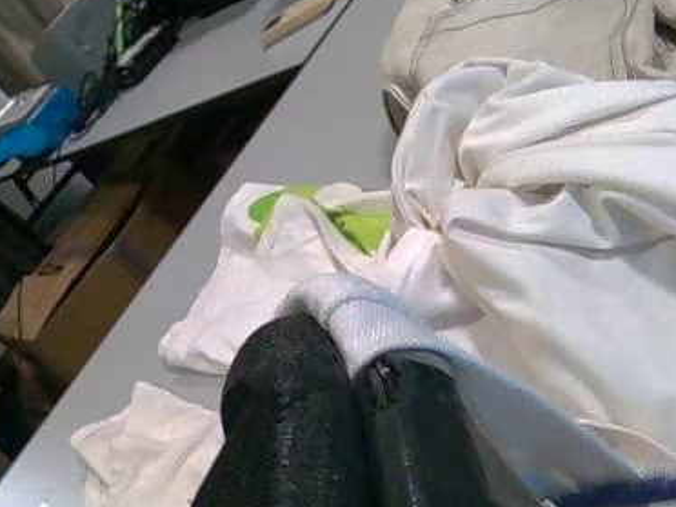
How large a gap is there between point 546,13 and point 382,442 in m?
0.449

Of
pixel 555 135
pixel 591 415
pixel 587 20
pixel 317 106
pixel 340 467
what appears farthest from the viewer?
pixel 317 106

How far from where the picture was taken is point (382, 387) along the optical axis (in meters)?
0.074

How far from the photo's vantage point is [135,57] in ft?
4.714

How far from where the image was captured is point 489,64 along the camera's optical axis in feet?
1.333

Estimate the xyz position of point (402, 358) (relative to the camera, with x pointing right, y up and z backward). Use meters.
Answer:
(0.007, -0.011, -0.078)

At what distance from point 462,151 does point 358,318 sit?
0.313m

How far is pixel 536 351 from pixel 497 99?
141mm

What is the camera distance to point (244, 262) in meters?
0.651

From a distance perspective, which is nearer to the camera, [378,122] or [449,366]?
[449,366]

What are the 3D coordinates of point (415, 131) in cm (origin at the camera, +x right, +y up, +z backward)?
(4.1, 6.5, -40.7)

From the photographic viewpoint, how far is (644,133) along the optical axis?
1.015ft

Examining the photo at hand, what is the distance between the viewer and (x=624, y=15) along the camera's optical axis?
1.393ft

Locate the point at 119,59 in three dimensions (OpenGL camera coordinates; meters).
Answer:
(-0.447, 0.395, -1.493)

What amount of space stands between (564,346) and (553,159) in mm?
85

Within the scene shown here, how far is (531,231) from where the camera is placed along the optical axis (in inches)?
12.70

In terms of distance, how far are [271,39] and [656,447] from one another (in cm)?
87.6

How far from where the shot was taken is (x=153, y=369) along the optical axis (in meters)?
0.639

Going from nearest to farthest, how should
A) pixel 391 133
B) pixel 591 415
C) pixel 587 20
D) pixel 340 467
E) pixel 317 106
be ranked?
pixel 340 467
pixel 591 415
pixel 587 20
pixel 391 133
pixel 317 106

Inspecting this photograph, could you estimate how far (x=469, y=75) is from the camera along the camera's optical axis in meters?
0.406

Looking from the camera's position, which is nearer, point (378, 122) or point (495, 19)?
point (495, 19)

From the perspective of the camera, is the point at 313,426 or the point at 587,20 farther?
the point at 587,20

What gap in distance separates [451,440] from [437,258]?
29.7 cm
